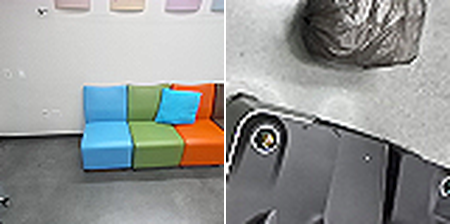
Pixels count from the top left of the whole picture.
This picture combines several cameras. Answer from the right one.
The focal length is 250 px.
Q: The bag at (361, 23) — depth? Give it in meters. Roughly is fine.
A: The bag at (361, 23) has a depth from the camera of 0.65 meters.
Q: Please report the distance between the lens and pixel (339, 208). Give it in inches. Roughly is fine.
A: Pixel (339, 208) sits 24 inches from the camera.
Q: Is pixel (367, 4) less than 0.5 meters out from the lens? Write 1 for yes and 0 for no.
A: 0
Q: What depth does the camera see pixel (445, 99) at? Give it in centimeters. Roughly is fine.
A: The z-distance from the camera to pixel (445, 99) is 119 centimeters.
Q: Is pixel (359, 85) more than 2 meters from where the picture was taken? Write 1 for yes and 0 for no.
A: 0
